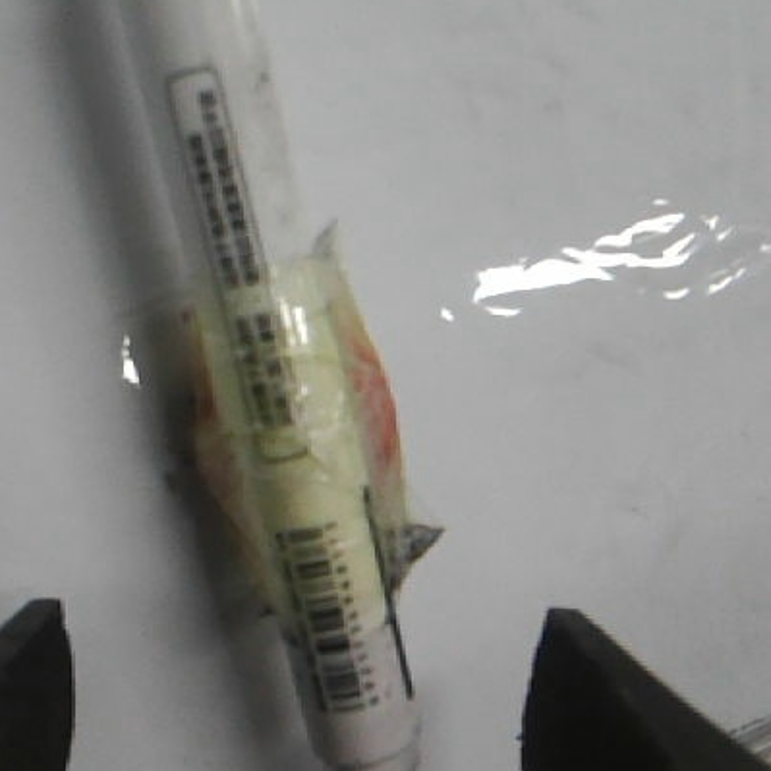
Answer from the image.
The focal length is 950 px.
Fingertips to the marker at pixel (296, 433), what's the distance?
0.030 m
